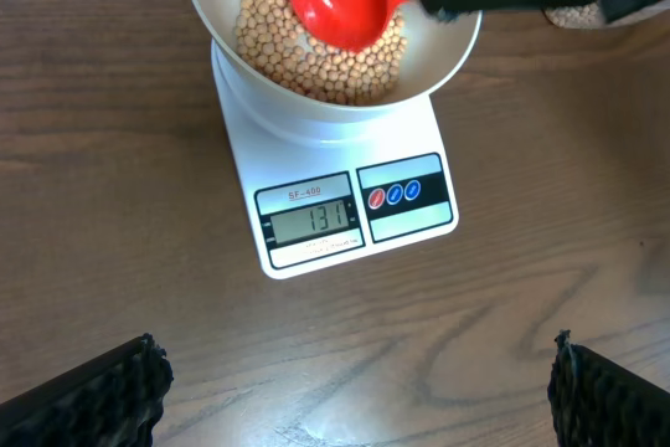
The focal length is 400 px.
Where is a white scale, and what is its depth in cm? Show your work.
Position in the image: (348, 186)
Endpoints: (236, 163), (434, 114)
Span in the image = √((434 − 236)² + (163 − 114)²) = 204 px
True span ≈ 14.9 cm
Depth = focal length × true span ÷ span in the image = 400 × 14.9 ÷ 204 = 29.2 cm
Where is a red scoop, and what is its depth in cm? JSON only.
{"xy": [344, 22], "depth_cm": 23.7}
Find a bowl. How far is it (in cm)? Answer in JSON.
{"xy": [441, 41], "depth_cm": 25.2}
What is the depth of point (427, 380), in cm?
30.3
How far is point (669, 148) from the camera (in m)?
0.398
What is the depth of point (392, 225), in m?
0.296
